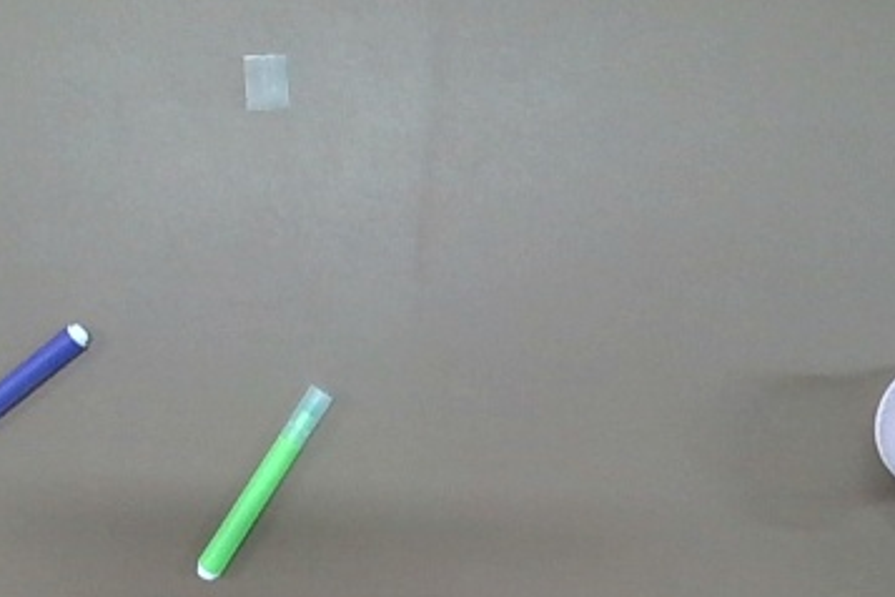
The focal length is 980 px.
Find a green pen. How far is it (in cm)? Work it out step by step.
Pixel: (239, 520)
Opposite edges: (203, 578), (322, 390)
Size in the image = sqrt((322 - 203)^2 + (578 - 390)^2) = 222 px
Actual size ≈ 13.3 cm
Depth = focal length * actual size / size in the image = 980 * 13.3 / 222 = 58.7 cm
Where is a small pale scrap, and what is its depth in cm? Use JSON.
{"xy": [261, 68], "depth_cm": 54.4}
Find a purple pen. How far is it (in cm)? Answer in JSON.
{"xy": [66, 344], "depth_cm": 56.3}
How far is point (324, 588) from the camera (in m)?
0.59
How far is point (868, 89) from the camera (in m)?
0.54
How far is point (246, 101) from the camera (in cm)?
54.7
